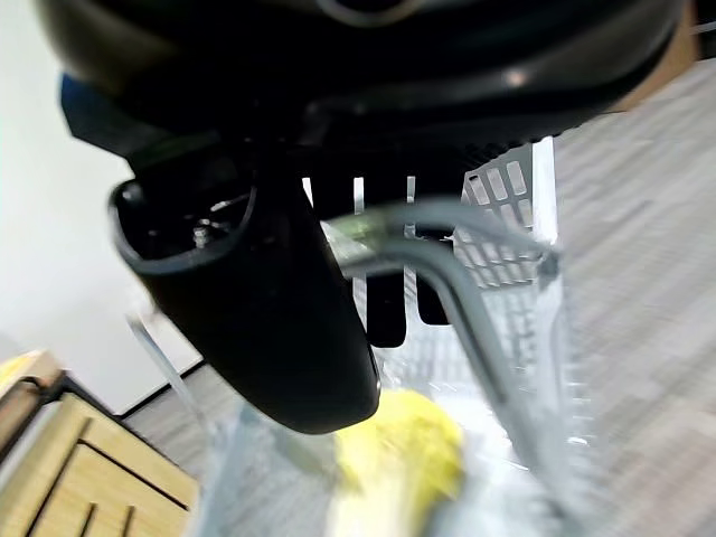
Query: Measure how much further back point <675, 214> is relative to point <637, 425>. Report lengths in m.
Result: 0.375
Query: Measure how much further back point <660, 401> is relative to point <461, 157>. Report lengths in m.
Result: 0.559
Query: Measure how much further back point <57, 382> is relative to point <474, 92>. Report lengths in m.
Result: 0.813
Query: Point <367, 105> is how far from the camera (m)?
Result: 0.049
